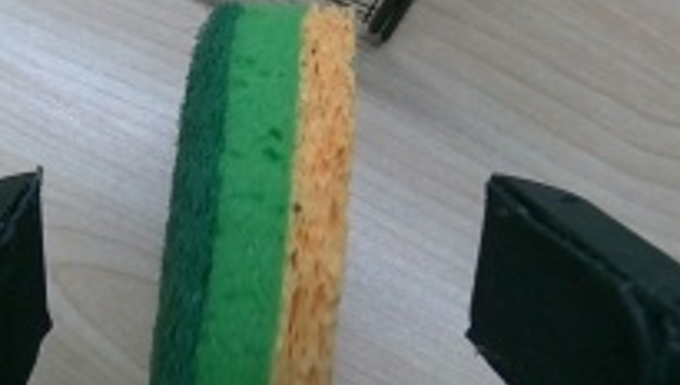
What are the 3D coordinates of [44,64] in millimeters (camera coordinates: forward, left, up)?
(207, 89, 39)

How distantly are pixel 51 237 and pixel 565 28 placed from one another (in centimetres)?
16.8

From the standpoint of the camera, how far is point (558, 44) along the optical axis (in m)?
0.235

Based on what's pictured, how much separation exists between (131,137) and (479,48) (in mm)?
109

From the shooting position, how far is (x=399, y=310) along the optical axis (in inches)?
8.30

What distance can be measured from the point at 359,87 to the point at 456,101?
0.095ft

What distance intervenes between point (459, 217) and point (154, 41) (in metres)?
0.105

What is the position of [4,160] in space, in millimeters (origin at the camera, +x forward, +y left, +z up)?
(199, 99, 9)

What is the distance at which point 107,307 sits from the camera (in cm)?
19.7

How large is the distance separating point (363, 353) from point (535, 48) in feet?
0.349

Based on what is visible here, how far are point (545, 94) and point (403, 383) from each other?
3.78 inches

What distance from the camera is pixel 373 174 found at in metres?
0.217

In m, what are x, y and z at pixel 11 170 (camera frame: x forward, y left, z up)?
(0.199, 0.096, 0.006)

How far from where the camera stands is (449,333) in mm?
212

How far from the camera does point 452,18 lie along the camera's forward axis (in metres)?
0.231

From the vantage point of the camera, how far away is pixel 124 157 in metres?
0.206

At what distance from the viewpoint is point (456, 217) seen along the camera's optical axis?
0.718ft

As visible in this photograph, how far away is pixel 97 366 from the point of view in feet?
0.635
